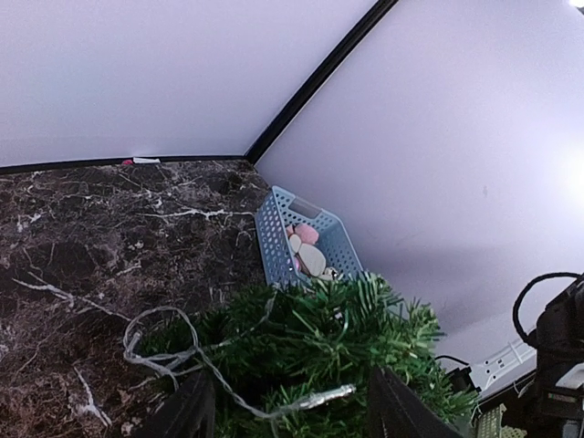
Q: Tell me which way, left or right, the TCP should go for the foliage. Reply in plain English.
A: Hmm, right.
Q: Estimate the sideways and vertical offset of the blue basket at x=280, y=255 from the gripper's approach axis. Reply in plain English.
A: It's 1.1 centimetres left and 18.7 centimetres down.
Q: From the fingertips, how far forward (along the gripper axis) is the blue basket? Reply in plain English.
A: Close to 40.3 centimetres.
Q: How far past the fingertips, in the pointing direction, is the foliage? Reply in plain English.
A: Roughly 3.5 centimetres ahead of the tips.
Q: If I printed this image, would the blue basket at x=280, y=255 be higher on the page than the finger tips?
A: Yes.
